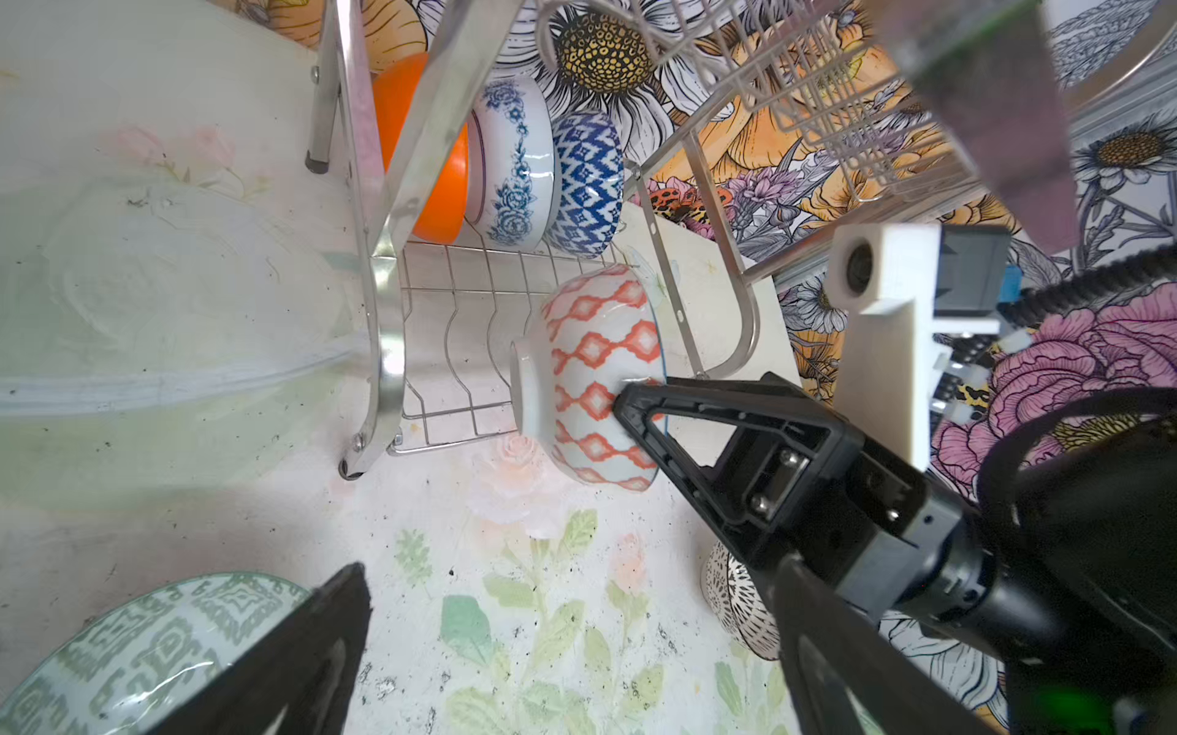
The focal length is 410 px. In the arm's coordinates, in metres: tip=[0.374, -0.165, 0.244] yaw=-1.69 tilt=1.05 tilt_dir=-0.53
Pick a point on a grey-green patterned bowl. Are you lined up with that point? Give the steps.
Grey-green patterned bowl: pixel (144, 656)
Where the gripper would land if lowered straight down: (361, 580)
Gap right in the picture ~ -0.090 m
Gap up in the picture ~ -0.028 m
Picture right, in the arm's axes = (cos(yaw), sin(yaw)) = (cos(-1.69), sin(-1.69)) = (-0.119, -0.993)
Picture up, in the arm's axes = (-sin(yaw), cos(yaw)) = (0.993, -0.119)
Move = gap right * picture right + gap up * picture up = -0.090 * (-0.119, -0.993) + (-0.028) * (0.993, -0.119) = (-0.017, 0.093) m
New position = tip + move = (0.374, -0.165) + (-0.017, 0.093) = (0.357, -0.072) m
Distance to move = sqrt((-0.017)**2 + 0.093**2) = 0.095 m
Lined up (within 0.02 m)? 0.095 >= 0.02, so no
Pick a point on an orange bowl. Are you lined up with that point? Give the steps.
Orange bowl: pixel (439, 223)
Where the gripper would land if lowered straight down: (361, 580)
Gap right in the picture ~ -0.012 m (measured parallel to the ground, though from here the point appears right of the landing spot)
Gap up in the picture ~ 0.191 m
Picture right, in the arm's axes = (cos(yaw), sin(yaw)) = (cos(-1.69), sin(-1.69)) = (-0.119, -0.993)
Picture up, in the arm's axes = (-sin(yaw), cos(yaw)) = (0.993, -0.119)
Move = gap right * picture right + gap up * picture up = -0.012 * (-0.119, -0.993) + 0.191 * (0.993, -0.119) = (0.191, -0.011) m
New position = tip + move = (0.374, -0.165) + (0.191, -0.011) = (0.565, -0.176) m
Distance to move = sqrt(0.191**2 + (-0.011)**2) = 0.191 m
Lined up (within 0.02 m)? 0.191 >= 0.02, so no
